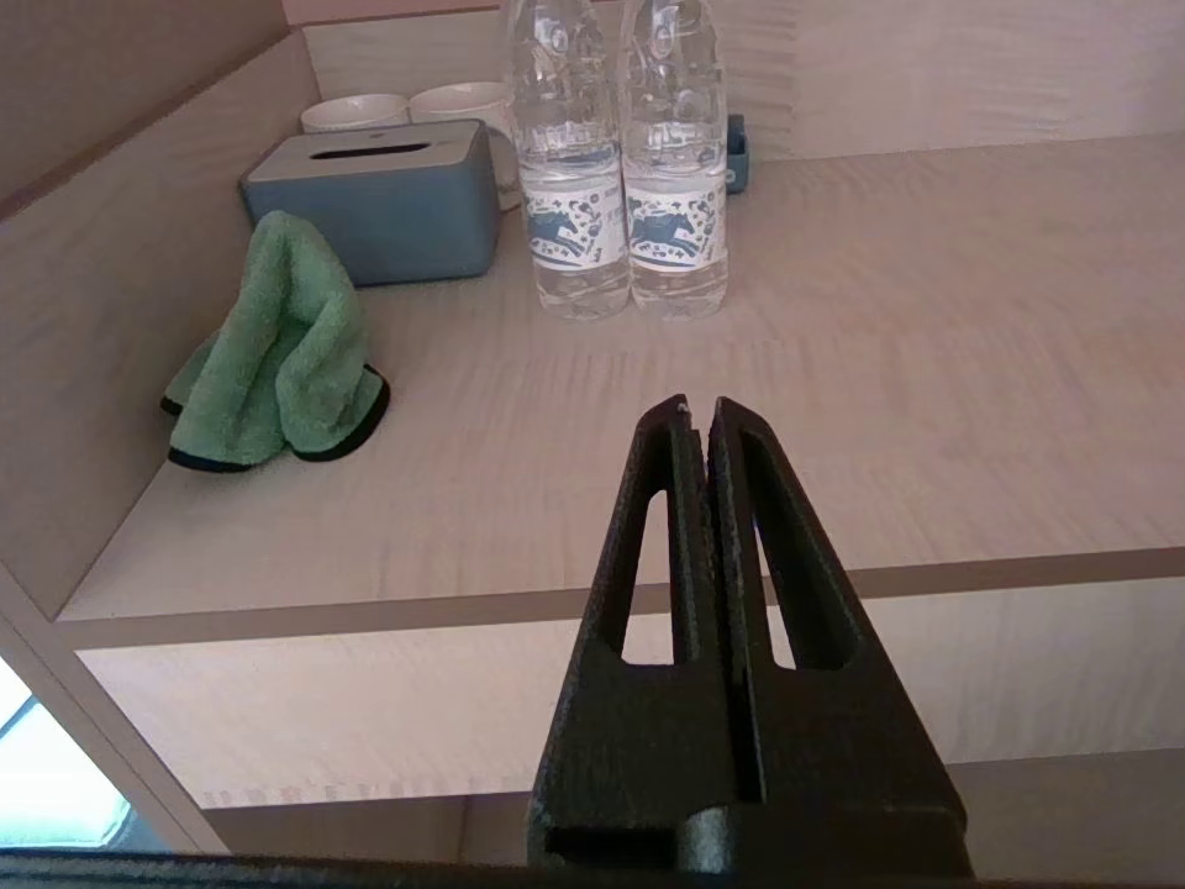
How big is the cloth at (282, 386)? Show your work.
Physical span ≈ 12.2 cm
Opposite edges: (236, 470), (346, 273)
Span in the image = √((346 - 236)² + (470 - 273)²) = 226 px
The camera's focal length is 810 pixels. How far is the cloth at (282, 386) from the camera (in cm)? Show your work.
Distance = focal length · physical span / span in the image = 810 · 12.2 / 226 = 43.7 cm
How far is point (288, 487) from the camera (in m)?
0.43
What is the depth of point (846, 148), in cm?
74.8
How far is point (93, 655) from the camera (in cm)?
36.3
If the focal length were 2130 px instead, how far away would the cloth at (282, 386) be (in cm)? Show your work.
Distance = focal length · physical span / span in the image = 2130 · 12.2 / 226 = 115.0 cm
